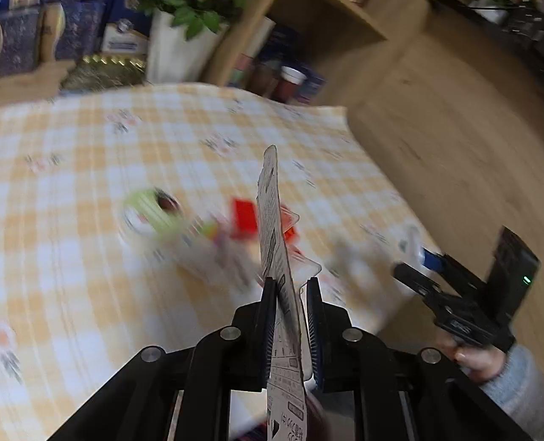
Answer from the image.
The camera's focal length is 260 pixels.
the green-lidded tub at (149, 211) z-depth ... 281 millimeters
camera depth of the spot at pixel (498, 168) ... 514 millimeters
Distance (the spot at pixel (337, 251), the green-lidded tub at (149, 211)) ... 295 millimeters
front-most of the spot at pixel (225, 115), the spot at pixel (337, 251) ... the spot at pixel (337, 251)
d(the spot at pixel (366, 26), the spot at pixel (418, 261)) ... 693 millimeters
